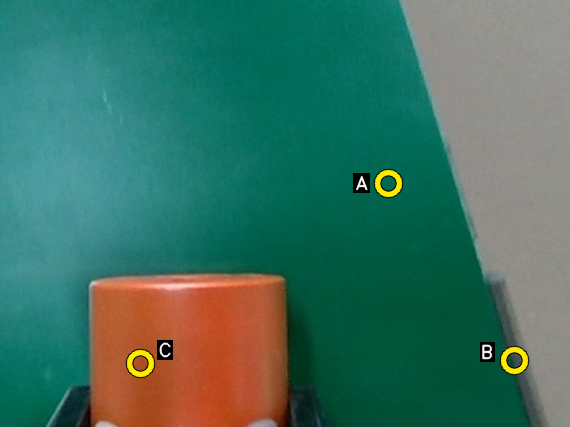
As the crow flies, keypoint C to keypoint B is 12.1 cm.
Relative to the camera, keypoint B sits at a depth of 19.7 cm.
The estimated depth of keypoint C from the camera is 12.6 cm.
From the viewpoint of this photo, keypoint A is 19.6 cm away.
